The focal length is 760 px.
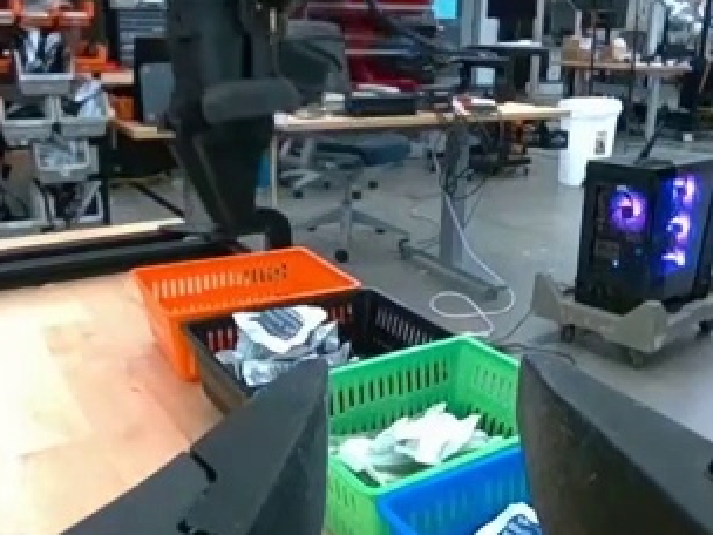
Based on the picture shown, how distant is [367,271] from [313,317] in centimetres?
249.6

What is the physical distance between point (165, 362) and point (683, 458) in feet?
1.742

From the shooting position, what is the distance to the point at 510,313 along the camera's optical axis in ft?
8.664

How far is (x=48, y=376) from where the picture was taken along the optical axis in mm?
540

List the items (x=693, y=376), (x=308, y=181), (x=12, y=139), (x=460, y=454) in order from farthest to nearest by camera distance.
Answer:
(x=308, y=181), (x=693, y=376), (x=12, y=139), (x=460, y=454)

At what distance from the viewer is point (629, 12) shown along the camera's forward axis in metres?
4.769

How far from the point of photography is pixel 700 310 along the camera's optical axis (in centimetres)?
241.6

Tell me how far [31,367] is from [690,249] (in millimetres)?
2270

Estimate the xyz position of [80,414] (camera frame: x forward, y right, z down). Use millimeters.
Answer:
(491, -179, 95)

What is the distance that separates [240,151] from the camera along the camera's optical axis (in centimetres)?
51.0

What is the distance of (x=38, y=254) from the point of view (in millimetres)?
763

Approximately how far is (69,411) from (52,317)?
0.177m

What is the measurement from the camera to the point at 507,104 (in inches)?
109.25

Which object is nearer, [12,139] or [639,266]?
[12,139]

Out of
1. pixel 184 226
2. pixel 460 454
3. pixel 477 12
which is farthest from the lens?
pixel 477 12

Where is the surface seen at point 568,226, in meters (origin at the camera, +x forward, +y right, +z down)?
(3.683, 1.022, -0.200)

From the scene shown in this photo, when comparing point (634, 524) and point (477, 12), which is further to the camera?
point (477, 12)

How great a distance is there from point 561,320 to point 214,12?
2.087 metres

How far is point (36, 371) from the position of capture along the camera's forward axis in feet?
1.798

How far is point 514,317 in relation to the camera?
2.595 m

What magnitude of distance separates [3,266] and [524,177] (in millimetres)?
3980

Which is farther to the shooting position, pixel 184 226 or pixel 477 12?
pixel 477 12

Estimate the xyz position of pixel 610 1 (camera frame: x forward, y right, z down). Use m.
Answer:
(4.618, 1.551, -1.628)
